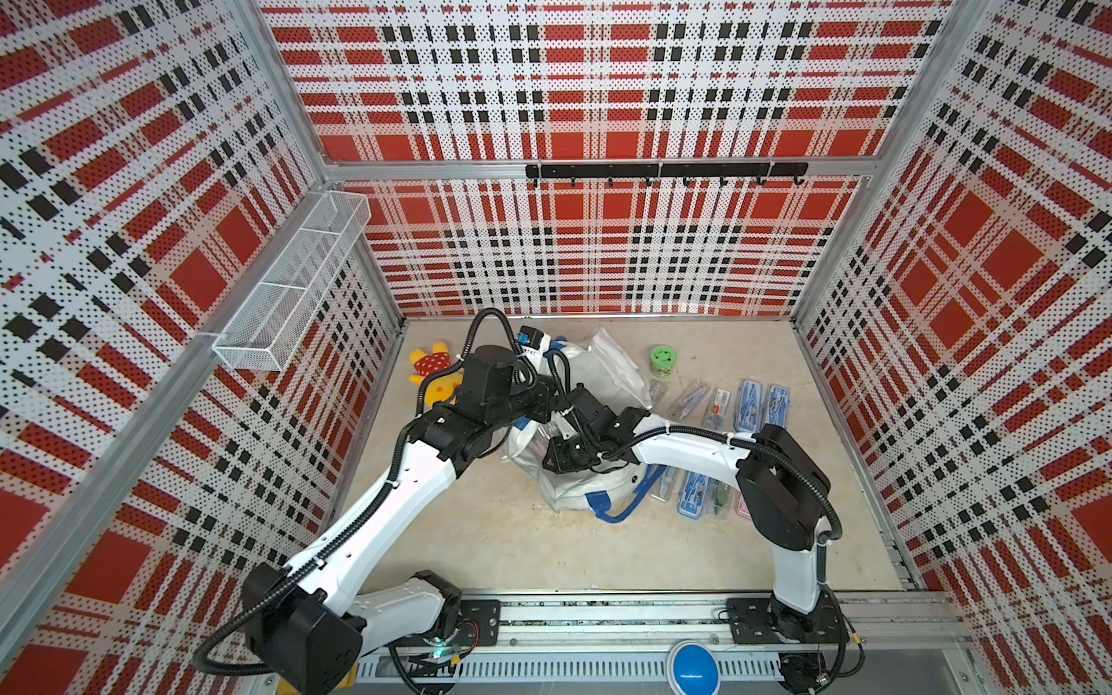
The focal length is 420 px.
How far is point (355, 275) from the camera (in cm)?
107.3
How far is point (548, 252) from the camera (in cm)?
111.9
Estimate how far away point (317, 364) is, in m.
0.91
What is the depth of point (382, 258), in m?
1.11
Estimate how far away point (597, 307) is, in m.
1.28
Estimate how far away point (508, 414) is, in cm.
61.8
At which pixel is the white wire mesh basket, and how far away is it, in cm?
(264, 332), 69.5 cm
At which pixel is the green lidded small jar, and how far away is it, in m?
(663, 357), 1.083 m
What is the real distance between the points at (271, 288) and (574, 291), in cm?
73.0
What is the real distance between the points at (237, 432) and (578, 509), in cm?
57.8
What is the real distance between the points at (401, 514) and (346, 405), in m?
0.68
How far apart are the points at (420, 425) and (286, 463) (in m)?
0.47
